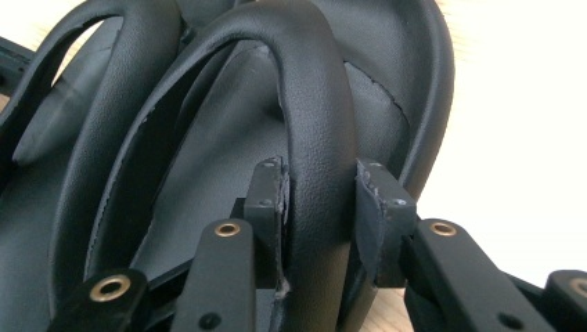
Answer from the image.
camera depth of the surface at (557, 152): 12.1 centimeters
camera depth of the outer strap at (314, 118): 8.9 centimeters
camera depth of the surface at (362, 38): 16.0 centimeters
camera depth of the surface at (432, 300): 6.1 centimeters
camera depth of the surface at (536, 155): 12.3 centimeters
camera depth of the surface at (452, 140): 13.4 centimeters
